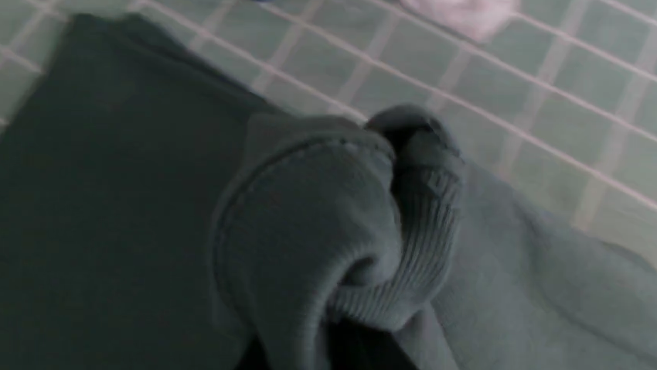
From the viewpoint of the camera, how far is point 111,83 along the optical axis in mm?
417

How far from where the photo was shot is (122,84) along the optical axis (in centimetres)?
41.6

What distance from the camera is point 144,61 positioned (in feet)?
1.38

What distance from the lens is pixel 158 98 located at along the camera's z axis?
1.353 feet

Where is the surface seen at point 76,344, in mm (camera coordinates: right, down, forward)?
(-129, 81, 355)

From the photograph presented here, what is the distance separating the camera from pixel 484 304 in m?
0.36

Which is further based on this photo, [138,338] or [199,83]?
[199,83]

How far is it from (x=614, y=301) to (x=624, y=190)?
0.07 metres

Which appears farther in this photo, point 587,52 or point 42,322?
point 587,52

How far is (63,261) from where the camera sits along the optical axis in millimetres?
373

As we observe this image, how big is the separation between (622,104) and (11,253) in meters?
0.36

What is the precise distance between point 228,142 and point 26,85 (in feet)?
0.43

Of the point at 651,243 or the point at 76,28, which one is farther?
the point at 76,28

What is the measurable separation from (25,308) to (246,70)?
0.18 metres

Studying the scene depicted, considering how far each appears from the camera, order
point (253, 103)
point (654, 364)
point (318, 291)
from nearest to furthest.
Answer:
point (318, 291) → point (654, 364) → point (253, 103)

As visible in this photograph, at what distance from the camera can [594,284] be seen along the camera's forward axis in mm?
368

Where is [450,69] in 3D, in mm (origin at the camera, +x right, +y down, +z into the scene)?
(74, -71, 431)

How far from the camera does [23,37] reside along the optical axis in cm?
43.3

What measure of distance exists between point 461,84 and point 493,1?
0.06 m

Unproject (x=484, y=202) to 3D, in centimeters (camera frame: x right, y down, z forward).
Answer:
(8.4, 0.9, 38.4)

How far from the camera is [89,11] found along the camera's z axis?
1.450 feet

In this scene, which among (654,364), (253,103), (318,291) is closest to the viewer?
(318,291)

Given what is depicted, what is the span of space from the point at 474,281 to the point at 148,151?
195 millimetres
